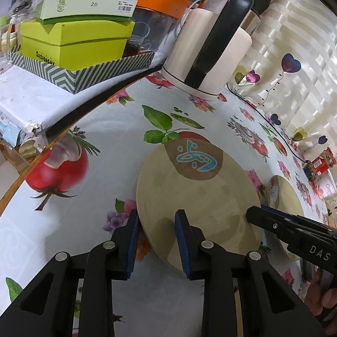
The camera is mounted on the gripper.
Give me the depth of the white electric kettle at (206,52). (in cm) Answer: 17.8
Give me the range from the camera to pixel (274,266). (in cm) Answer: 15.3
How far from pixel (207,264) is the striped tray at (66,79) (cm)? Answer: 24.9
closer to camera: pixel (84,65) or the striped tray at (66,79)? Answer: striped tray at (66,79)
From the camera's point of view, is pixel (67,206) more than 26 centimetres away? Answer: No.
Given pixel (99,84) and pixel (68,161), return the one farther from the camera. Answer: pixel (99,84)
